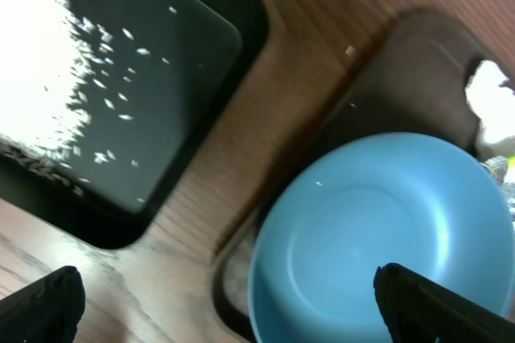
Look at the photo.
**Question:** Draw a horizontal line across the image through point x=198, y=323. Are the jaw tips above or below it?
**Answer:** Above.

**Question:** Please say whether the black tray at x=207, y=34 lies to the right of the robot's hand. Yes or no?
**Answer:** No.

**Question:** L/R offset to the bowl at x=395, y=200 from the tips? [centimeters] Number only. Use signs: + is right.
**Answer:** +14.1

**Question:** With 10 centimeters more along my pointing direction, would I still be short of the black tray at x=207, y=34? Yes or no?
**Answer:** Yes.

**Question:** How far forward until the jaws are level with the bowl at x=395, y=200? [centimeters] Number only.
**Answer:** 15.1

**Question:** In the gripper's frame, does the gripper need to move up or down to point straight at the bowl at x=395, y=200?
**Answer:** down

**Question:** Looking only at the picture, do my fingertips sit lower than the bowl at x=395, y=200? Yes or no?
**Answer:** Yes.

